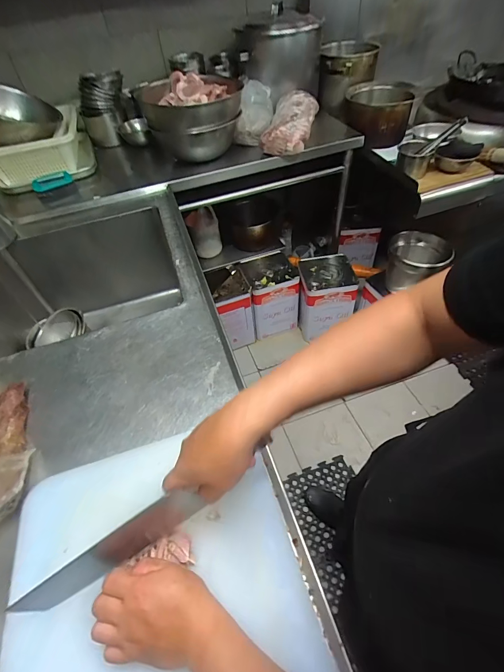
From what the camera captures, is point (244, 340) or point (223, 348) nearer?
point (223, 348)

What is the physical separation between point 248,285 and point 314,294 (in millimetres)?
300

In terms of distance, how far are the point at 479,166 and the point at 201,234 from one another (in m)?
1.129

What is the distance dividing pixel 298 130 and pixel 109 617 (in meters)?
1.371

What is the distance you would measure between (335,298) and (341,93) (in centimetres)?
95.6

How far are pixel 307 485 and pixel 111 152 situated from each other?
1.647 m

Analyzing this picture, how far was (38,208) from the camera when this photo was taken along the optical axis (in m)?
1.244

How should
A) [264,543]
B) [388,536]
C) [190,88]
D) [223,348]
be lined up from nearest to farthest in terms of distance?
[388,536] < [264,543] < [223,348] < [190,88]

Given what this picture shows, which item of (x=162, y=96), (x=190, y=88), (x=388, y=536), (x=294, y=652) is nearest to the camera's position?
(x=388, y=536)

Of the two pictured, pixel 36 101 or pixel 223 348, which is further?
pixel 36 101

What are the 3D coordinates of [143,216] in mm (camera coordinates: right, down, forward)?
(-371, -408, 1129)

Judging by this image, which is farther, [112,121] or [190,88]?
[112,121]

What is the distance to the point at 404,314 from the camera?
1.084 feet

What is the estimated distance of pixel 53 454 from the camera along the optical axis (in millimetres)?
552

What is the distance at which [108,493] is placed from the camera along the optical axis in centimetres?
47.1

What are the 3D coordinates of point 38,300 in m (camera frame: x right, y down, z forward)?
(-0.757, -0.125, 1.176)

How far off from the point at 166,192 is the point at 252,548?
108.5 cm

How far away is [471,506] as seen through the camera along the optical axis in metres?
0.217

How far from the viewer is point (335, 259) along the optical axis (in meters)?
1.576

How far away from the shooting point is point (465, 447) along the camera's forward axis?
23.7 cm

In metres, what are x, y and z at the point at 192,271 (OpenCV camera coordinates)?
(-0.150, -0.162, 0.837)

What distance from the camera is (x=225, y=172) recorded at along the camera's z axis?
120.4 cm

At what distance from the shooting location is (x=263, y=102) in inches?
50.06
